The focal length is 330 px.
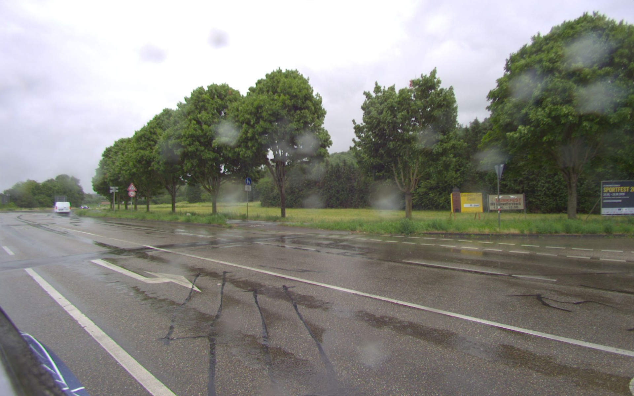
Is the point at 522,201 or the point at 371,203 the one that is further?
the point at 371,203

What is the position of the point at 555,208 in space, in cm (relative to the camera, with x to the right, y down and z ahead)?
(2629, 121, 3560)

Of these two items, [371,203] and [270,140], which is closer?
[270,140]

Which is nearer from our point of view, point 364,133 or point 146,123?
point 364,133

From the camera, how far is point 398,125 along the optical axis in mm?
18999

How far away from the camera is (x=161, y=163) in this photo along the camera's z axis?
30703 millimetres

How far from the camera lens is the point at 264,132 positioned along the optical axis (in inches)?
848

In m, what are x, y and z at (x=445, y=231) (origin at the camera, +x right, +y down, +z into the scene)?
(6.01, 1.53, 14.82)

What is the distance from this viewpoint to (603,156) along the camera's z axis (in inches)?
814

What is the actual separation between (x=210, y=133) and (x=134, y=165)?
13.4 meters

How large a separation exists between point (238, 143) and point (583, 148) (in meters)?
23.6

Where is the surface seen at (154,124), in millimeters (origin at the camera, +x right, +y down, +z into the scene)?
(-17470, -7782, 36439)

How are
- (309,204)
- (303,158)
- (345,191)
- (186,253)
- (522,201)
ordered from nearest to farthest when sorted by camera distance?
1. (186,253)
2. (522,201)
3. (303,158)
4. (345,191)
5. (309,204)

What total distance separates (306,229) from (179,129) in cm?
1636

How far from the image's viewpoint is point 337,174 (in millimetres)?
60885

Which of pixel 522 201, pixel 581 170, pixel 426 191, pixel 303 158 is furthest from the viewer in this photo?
pixel 426 191

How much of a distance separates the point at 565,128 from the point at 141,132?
3682 cm

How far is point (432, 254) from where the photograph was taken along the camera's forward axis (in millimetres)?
15112

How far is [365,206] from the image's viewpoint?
54219 millimetres

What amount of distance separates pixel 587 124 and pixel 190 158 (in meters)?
26.8

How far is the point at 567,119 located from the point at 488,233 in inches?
295

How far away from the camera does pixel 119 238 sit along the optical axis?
13910mm

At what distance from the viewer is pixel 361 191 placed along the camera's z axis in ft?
184
